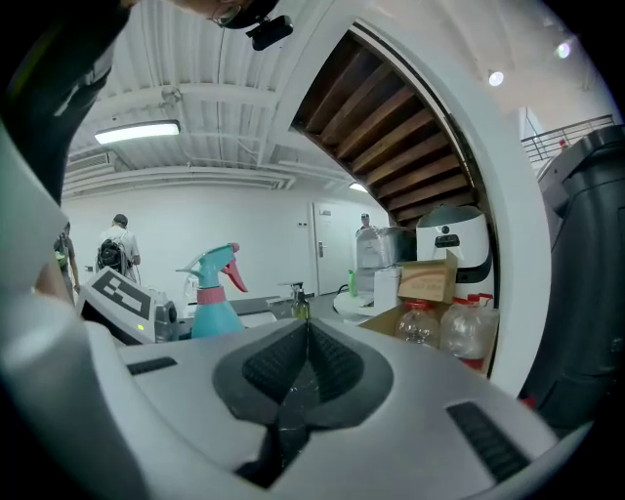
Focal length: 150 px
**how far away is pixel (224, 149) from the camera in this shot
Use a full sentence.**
The camera is separated from pixel (224, 149) by 1.91m.

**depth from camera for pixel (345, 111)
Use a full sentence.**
The camera's distance to pixel (345, 111) comes out to 1.20m.

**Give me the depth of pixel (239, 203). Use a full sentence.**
The camera sees pixel (239, 203) at a depth of 2.45m.

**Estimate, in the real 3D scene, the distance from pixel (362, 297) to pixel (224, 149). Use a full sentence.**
In the real scene, pixel (362, 297) and pixel (224, 149) are separated by 2.81m, point to point.

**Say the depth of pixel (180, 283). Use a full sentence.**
Measured from the camera, pixel (180, 283) is 1.88m away.

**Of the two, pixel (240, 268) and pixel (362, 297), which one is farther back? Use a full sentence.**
Measured from the camera, the farther of pixel (240, 268) and pixel (362, 297) is pixel (240, 268).

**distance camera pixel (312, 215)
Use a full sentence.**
From the lens, pixel (312, 215) is about 3.07m away.

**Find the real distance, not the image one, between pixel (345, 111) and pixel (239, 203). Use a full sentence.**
The estimated distance from pixel (239, 203) to pixel (345, 111) is 2.17m.

